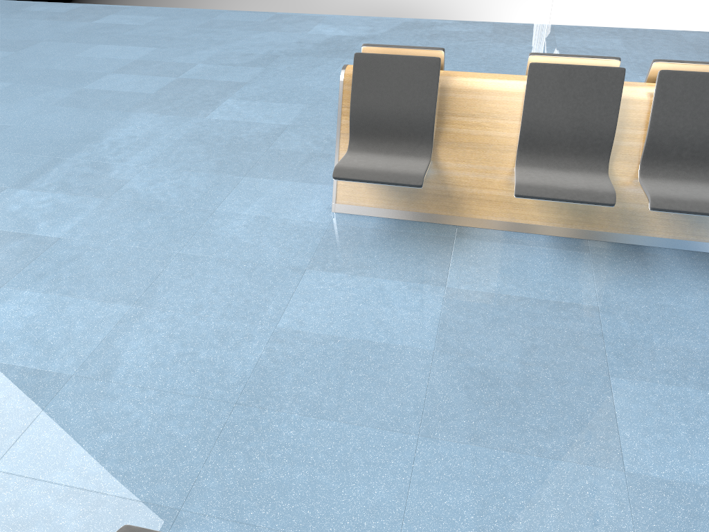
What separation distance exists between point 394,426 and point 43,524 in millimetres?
1247

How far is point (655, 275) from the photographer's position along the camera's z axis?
3.19 m

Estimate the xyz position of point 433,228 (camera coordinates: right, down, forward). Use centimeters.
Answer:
(46, -22, 360)

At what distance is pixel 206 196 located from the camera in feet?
13.0

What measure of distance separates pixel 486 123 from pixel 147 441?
2.41 m

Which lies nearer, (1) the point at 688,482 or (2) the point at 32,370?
(1) the point at 688,482

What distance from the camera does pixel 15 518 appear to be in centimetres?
204

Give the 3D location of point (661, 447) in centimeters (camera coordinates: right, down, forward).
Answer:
(114, 67, 227)

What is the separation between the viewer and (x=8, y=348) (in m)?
2.75

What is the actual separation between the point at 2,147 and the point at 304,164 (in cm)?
233

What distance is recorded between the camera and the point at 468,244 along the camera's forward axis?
3459 millimetres

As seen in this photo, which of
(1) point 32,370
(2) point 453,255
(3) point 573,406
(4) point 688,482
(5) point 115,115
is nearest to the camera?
(4) point 688,482

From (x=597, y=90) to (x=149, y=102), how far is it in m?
3.86

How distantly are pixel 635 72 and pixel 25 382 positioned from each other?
236 inches

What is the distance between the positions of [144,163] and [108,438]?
2558mm

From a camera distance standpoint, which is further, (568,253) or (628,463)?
(568,253)

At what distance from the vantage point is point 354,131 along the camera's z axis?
3593 mm

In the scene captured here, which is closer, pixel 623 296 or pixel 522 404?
pixel 522 404

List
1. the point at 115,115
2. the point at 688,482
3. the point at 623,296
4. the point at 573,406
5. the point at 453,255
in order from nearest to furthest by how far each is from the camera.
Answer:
the point at 688,482, the point at 573,406, the point at 623,296, the point at 453,255, the point at 115,115

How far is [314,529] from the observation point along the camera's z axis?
201 centimetres

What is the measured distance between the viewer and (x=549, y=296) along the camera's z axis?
9.99 ft

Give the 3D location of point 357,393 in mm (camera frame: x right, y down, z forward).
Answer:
(13, 522, 2507)

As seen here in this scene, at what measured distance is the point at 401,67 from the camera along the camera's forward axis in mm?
3433
